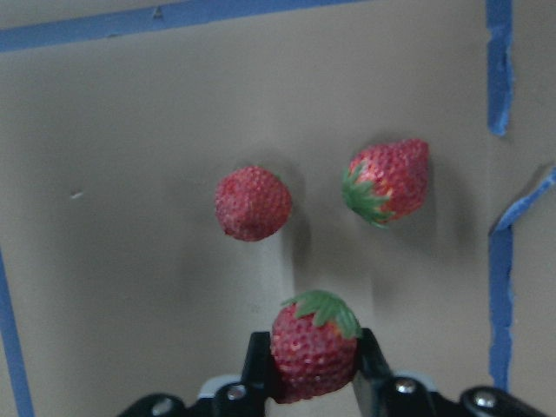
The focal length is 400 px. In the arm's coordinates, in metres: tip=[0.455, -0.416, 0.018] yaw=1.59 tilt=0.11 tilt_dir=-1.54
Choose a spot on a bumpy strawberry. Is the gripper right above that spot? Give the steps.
Bumpy strawberry: pixel (387, 175)
Where the gripper would land: (309, 354)
Error right in the image ~ 0.029 m
Error up in the image ~ 0.070 m
Image right, in the arm's axes = (cos(yaw), sin(yaw)) = (cos(1.59), sin(1.59)) = (-0.019, 1.000)
Image up, in the arm's axes = (-sin(yaw), cos(yaw)) = (-1.000, -0.019)
Move = error right * image right + error up * image up = 0.029 * (-0.019, 1.000) + 0.070 * (-1.000, -0.019) = (-0.071, 0.028) m
Target = tip + move = (0.455, -0.416) + (-0.071, 0.028) = (0.384, -0.388) m
Length of the move = sqrt((-0.071)**2 + 0.028**2) = 0.076 m
Lined up (within 0.02 m)? 0.076 >= 0.02, so no
